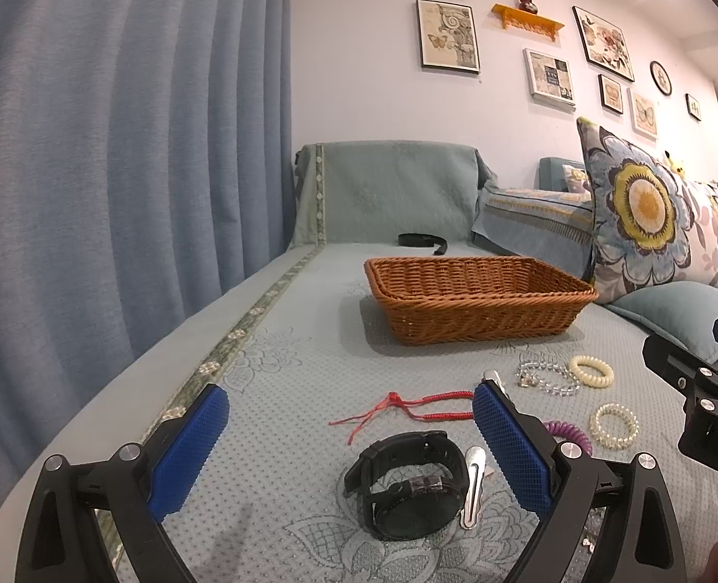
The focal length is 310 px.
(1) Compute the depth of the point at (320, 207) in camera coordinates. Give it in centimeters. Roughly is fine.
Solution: The point at (320, 207) sits about 127 centimeters away.
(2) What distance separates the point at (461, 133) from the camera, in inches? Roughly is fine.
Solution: About 52 inches from the camera.
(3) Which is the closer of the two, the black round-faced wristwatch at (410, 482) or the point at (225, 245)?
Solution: The black round-faced wristwatch at (410, 482).
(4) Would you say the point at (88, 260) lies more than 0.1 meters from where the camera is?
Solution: yes
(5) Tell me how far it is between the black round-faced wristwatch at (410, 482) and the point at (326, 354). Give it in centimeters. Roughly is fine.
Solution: Straight line: 21 centimeters.
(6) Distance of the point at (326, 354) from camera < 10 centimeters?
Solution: no
